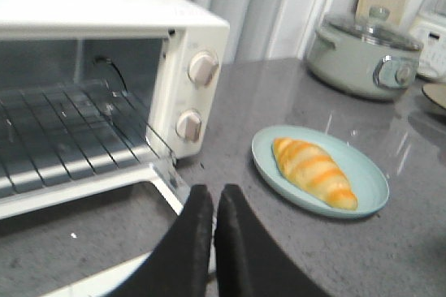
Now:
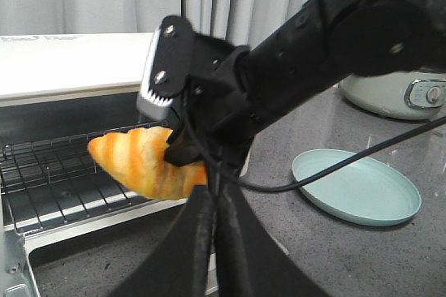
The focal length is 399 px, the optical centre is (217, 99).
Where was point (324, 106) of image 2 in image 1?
[288, 78]
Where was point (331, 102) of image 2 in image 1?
[295, 74]
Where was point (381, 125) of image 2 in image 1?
[345, 103]
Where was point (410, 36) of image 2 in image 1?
moved
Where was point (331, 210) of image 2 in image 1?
[293, 198]
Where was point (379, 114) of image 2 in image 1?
[344, 92]
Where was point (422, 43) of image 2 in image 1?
moved
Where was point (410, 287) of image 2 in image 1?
[376, 292]
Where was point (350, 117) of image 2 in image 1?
[315, 92]
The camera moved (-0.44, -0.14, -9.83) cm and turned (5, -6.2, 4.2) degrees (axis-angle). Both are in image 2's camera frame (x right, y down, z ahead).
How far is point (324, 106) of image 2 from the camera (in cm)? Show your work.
Match in image 1: (288, 78)
Lens distortion: small
Without the rotation = (288, 78) rotated by (-5, 6.2, -4.2) degrees = (333, 106)
Disparity in x = 333 − 324 = 9 px, too small to triangulate
Estimated depth ≈ 100.8 cm
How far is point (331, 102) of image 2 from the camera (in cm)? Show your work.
Match in image 1: (295, 74)
Lens distortion: small
Without the rotation = (295, 74) rotated by (-5, 6.2, -4.2) degrees = (340, 101)
Disparity in x = 340 − 331 = 9 px, too small to triangulate
Estimated depth ≈ 104.5 cm
